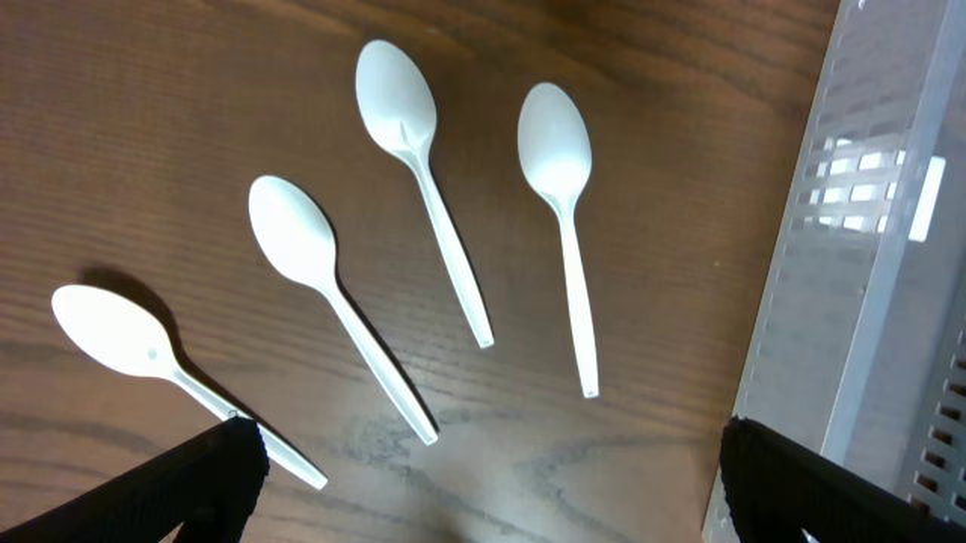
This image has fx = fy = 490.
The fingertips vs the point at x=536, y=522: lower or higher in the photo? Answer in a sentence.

The fingertips are higher in the photo.

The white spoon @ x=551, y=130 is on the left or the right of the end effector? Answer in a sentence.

Compared with the jaws, the white spoon @ x=551, y=130 is off to the right.

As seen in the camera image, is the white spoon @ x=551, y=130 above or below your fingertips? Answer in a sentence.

In the camera image, the white spoon @ x=551, y=130 is above the fingertips.

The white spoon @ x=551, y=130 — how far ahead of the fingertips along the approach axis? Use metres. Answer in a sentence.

Ignoring sideways offset, the white spoon @ x=551, y=130 is ahead of the fingertips along the approach axis by 0.19 m.

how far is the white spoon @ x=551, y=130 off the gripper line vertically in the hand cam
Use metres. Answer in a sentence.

To line the gripper up with the white spoon @ x=551, y=130 in its own frame, it must move 0.03 m up.

